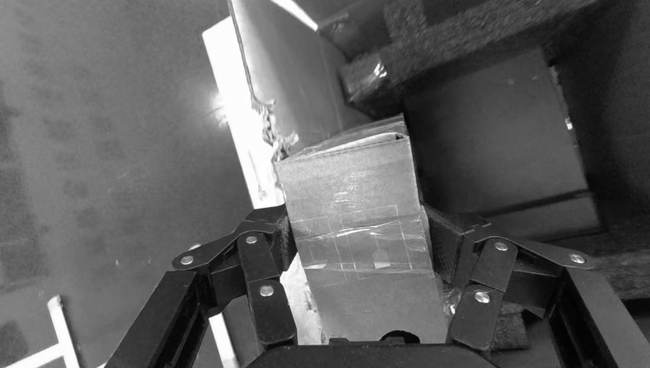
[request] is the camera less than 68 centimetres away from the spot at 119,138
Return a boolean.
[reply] True
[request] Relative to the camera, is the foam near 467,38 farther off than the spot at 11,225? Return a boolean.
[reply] False
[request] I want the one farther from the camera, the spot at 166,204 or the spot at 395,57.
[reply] The spot at 166,204.
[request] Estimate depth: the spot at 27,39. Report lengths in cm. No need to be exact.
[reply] Approx. 57 centimetres.
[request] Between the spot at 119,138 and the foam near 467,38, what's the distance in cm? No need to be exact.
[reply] Approx. 52 centimetres.
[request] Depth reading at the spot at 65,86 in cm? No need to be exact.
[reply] Approx. 55 centimetres.
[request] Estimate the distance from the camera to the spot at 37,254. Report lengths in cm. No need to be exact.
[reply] Approx. 61 centimetres.
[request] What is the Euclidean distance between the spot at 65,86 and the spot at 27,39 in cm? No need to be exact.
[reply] Approx. 12 centimetres.
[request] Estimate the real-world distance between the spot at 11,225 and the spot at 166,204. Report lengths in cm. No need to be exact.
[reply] Approx. 37 centimetres.
